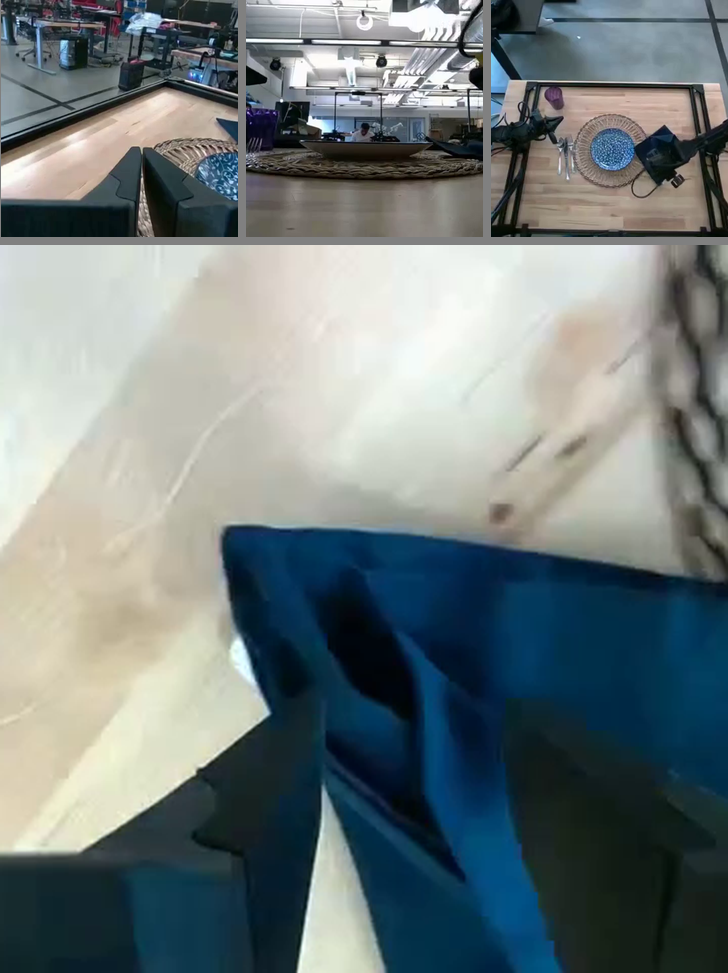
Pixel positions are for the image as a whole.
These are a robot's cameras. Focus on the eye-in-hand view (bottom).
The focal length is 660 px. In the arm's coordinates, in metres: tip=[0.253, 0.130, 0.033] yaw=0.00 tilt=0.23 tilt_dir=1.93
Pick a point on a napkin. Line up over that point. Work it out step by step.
Napkin: pixel (684, 690)
Going straight down, the gripper lands at: (415, 667)
Error right in the image ≈ 0.062 m
Error up in the image ≈ -0.005 m
Image right, in the arm's axes = (cos(yaw), sin(yaw)) = (cos(0.00), sin(0.00)) = (1.000, 0.000)
Image up, in the arm's axes = (-sin(yaw), cos(yaw)) = (0.000, 1.000)
Move = error right · image right + error up · image up = 0.062 · (1.000, 0.000) + (-0.005) · (0.000, 1.000) = (0.062, -0.005) m
Target = tip + move = (0.253, 0.130) + (0.062, -0.005) = (0.315, 0.125) m
Length of the move = √(0.062² + (-0.005)²) = 0.062 m
Lined up before moving (within 0.02 m)? 0.062 ≥ 0.02, so no
